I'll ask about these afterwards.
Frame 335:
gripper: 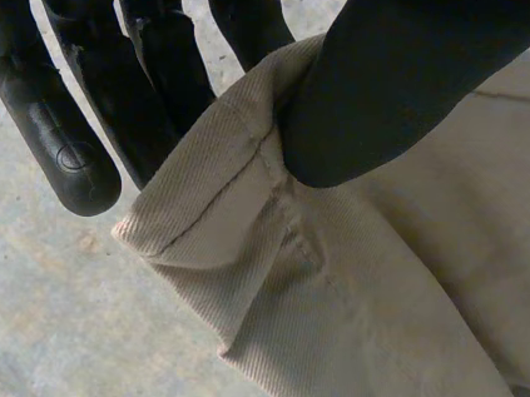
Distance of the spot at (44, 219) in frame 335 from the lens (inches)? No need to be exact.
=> 26
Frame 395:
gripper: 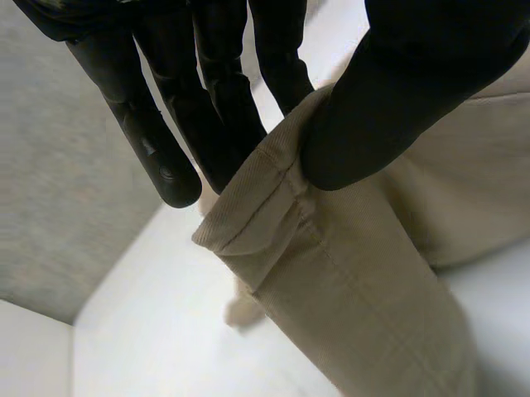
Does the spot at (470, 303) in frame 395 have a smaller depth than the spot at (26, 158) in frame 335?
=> yes
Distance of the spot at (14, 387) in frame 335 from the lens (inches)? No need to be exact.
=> 25
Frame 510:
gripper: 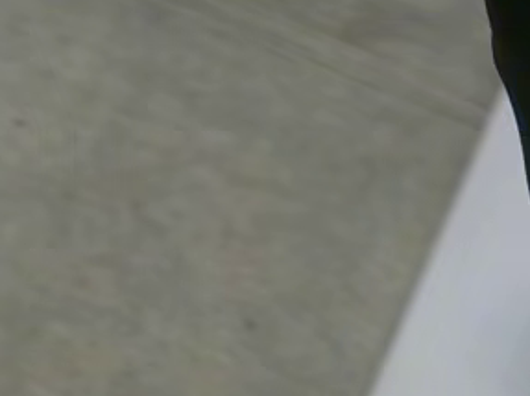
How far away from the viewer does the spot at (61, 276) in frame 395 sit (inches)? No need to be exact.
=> 27
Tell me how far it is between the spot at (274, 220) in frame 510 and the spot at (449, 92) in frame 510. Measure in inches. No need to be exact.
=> 6
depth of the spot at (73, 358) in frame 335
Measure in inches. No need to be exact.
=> 26
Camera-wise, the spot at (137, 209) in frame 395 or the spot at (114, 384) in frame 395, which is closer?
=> spot at (114, 384) in frame 395
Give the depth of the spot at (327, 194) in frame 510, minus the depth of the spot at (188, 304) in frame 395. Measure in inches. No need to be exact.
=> 3
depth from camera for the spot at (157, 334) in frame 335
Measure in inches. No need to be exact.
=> 27
